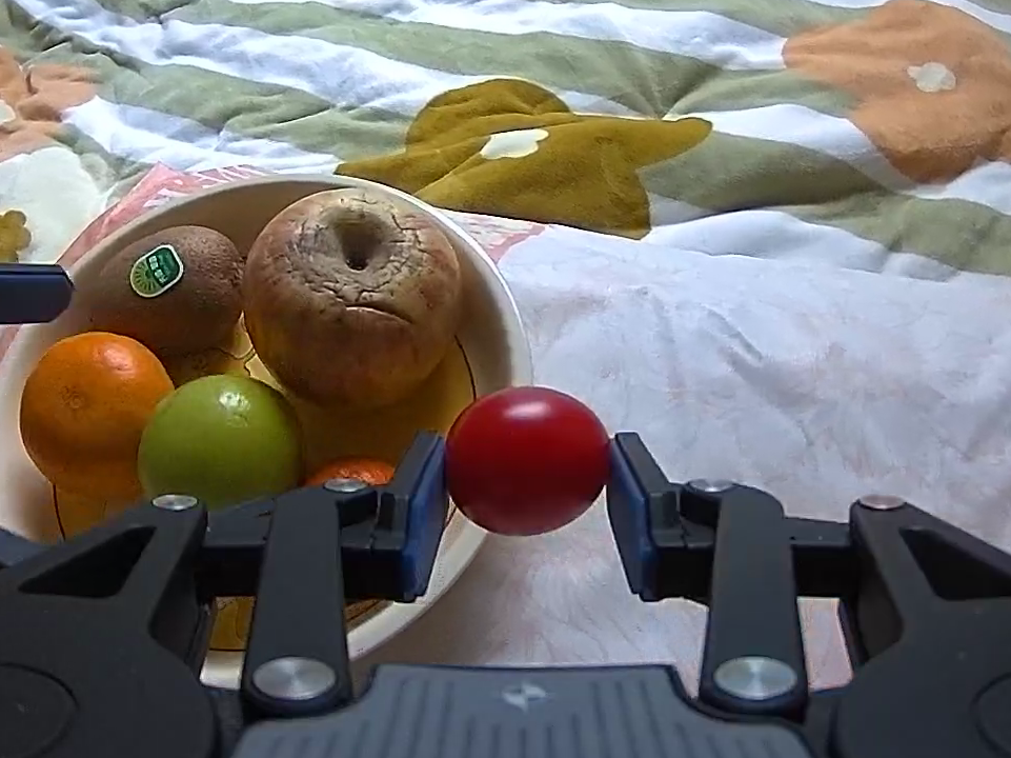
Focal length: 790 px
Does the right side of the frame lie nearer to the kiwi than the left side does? no
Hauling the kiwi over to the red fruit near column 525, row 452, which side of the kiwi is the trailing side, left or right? left
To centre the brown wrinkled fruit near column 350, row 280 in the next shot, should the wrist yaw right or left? left
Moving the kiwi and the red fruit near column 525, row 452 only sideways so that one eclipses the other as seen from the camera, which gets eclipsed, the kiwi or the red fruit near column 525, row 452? the kiwi
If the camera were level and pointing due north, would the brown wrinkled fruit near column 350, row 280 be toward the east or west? west
